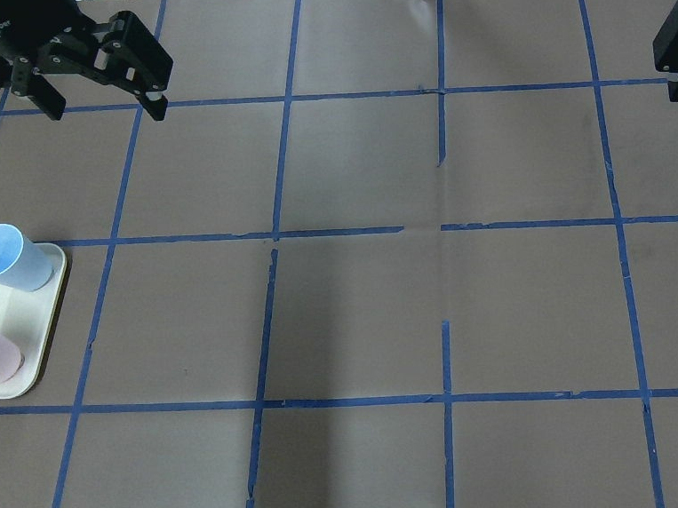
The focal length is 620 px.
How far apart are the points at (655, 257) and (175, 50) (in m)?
0.836
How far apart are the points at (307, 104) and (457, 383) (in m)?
0.497
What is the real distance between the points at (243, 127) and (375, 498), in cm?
58.8
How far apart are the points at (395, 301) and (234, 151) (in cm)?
35.5
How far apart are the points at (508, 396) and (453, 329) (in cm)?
11.2
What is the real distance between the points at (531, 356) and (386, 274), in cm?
22.5
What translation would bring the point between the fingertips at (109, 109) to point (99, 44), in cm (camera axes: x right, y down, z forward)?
4.1, -2.7, -9.3
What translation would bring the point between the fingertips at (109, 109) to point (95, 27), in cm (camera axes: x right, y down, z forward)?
3.9, -3.8, -9.5
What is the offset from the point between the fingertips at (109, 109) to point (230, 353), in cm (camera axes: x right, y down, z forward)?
1.0, 26.4, 29.2
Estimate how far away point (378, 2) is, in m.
1.067
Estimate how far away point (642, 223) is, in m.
0.870
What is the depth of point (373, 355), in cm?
81.4
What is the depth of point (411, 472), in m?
0.749
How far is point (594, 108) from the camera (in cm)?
95.1
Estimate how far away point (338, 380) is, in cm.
80.0
